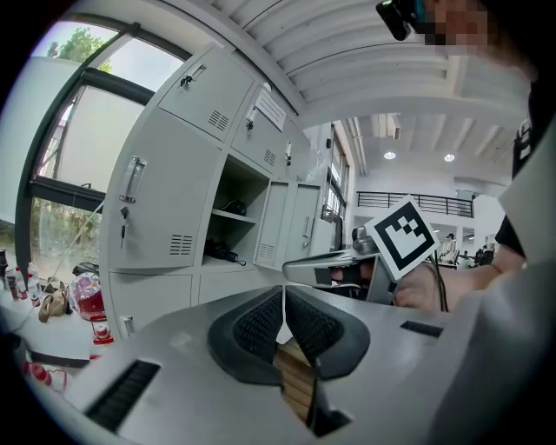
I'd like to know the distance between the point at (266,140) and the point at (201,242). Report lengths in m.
Close to 0.532 m.
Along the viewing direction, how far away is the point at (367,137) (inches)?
Looks like 164.6 in.
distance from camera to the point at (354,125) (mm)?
It's about 3641 mm away.
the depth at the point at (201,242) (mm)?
The camera is 398 mm from the point at (201,242).
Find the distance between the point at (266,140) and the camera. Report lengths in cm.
Somewhere near 57.2 cm.
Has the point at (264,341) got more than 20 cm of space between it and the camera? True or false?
false
